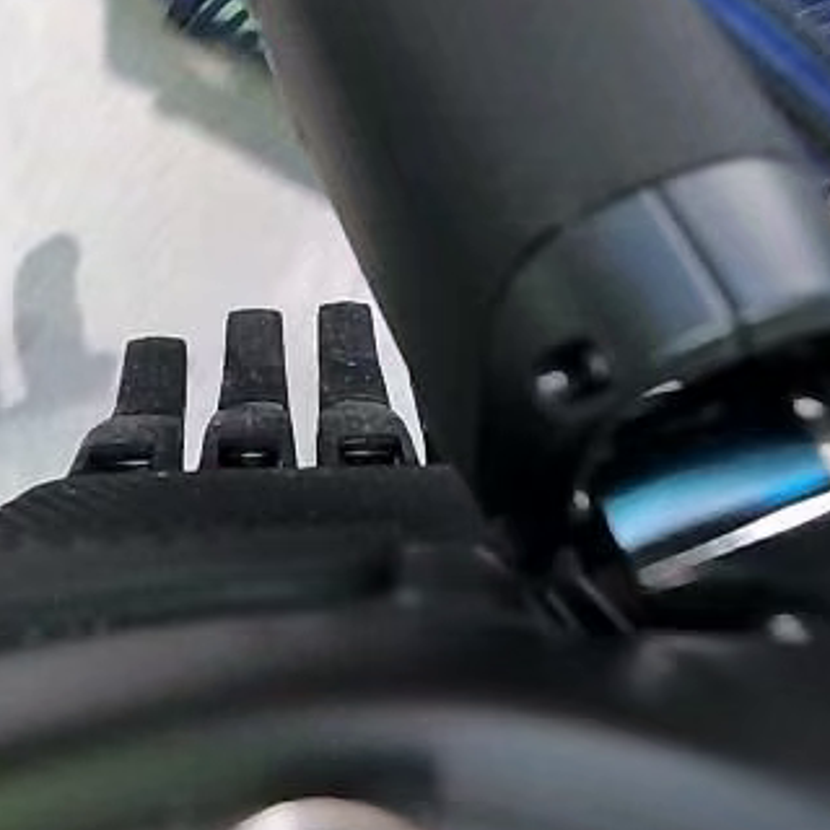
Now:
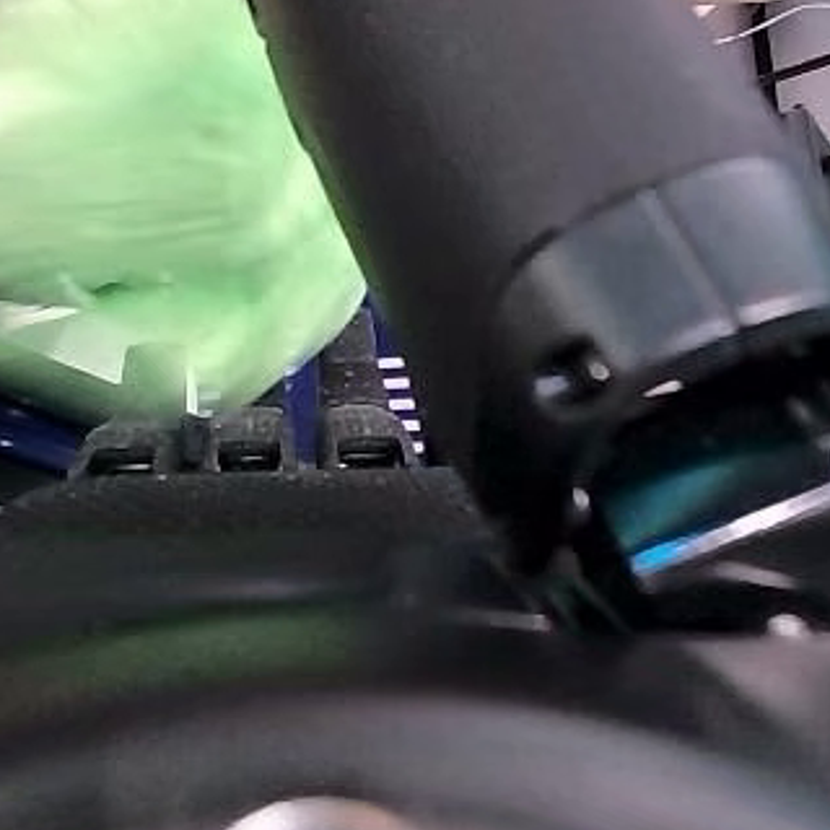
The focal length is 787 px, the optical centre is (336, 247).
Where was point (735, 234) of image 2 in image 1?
on the gripper
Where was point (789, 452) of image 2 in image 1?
on the gripper
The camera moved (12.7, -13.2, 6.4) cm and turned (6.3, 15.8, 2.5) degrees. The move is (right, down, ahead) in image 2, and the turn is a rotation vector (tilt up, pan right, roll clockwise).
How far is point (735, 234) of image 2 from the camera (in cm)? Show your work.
Same point in image 1: it moves with the camera, so can't triangulate
Depth ~ 5.5 cm
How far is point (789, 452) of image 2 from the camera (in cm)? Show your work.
Same point in image 1: it moves with the camera, so can't triangulate
Depth ~ 5.8 cm
